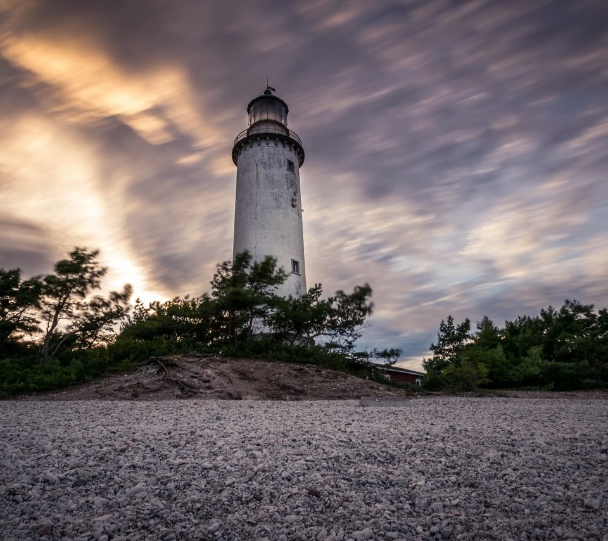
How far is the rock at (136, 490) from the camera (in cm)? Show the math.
Edge pixels: (126, 495), (144, 486)
True span: about 17.5 cm
Span in pixels = sqrt((144 - 126)^2 + (495 - 486)^2) = 20 px
Focal length: about 390 px
Depth = focal length * true span / span in pixels = 390 * 17.5 / 20 = 341.2 cm
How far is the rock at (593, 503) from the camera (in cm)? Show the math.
Edge pixels: (583, 501), (600, 504)
True span: about 13.8 cm
Span in pixels = sqrt((600 - 583)^2 + (504 - 501)^2) = 17 px
Depth = focal length * true span / span in pixels = 390 * 13.8 / 17 = 316.6 cm
